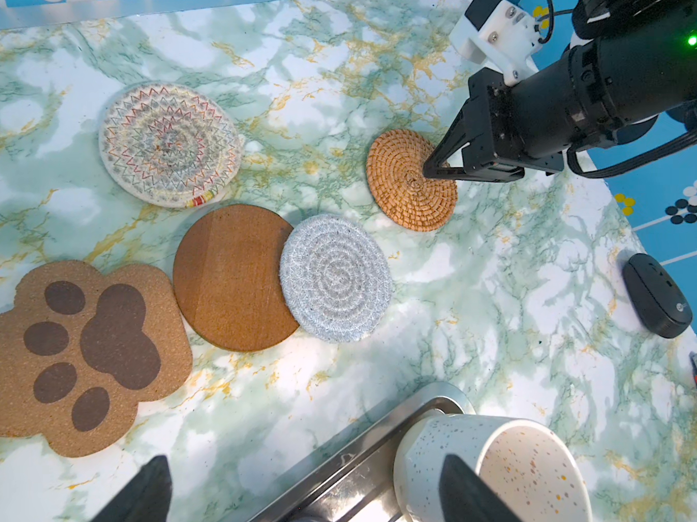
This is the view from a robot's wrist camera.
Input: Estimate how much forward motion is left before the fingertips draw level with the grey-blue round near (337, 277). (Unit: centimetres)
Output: 19.8 centimetres
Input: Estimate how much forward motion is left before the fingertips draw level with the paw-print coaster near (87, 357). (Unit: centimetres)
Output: 11.7 centimetres
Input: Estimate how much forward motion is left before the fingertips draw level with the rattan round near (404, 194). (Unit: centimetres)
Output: 28.1 centimetres
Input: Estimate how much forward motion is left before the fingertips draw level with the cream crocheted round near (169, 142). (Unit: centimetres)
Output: 23.5 centimetres
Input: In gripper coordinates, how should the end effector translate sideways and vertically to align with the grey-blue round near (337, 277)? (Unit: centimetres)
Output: right: 3.3 centimetres, down: 4.3 centimetres
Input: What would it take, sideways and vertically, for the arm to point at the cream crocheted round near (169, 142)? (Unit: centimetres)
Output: left: 10.4 centimetres, up: 5.3 centimetres
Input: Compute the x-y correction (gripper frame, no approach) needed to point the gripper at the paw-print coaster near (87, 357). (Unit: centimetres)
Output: left: 13.7 centimetres, down: 5.7 centimetres
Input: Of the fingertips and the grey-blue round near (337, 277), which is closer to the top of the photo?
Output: the grey-blue round near (337, 277)
